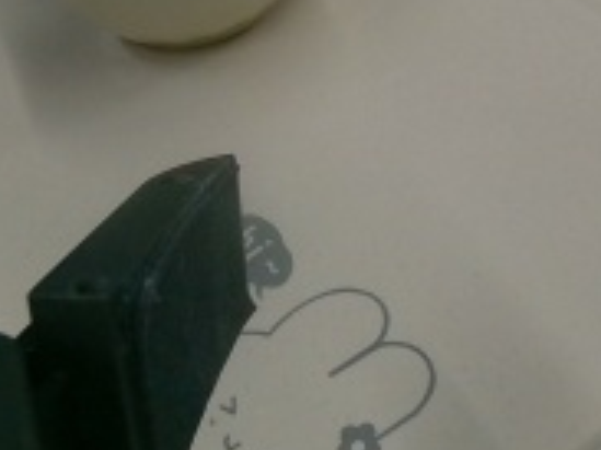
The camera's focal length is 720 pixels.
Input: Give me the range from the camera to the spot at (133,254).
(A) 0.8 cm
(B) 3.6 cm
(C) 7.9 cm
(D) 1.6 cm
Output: (C)
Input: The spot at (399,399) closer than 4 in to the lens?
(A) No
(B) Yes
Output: (A)
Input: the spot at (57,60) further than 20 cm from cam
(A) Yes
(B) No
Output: (A)
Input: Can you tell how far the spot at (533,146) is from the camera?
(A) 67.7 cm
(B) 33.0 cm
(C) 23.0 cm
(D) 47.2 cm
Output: (C)
